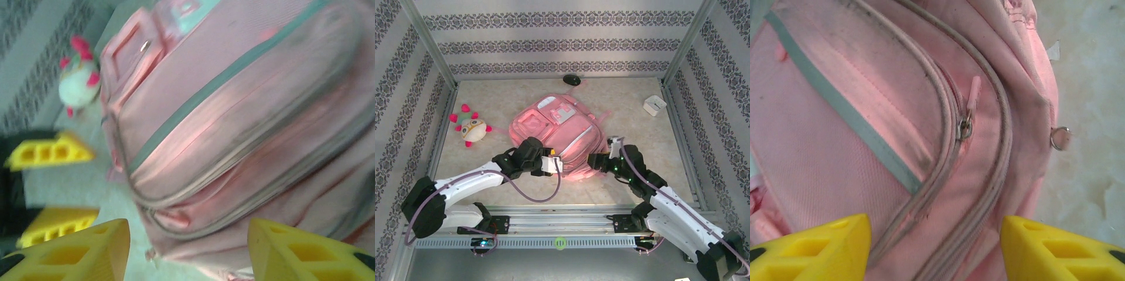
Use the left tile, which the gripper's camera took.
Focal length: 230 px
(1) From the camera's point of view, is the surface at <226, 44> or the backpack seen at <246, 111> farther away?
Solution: surface at <226, 44>
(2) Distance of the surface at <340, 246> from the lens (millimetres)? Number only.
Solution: 67
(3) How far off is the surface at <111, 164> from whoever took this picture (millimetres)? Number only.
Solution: 412
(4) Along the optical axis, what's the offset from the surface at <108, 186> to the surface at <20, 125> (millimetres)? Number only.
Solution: 269
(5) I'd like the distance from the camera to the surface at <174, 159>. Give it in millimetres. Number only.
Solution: 186
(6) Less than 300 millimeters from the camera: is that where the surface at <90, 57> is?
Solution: No.
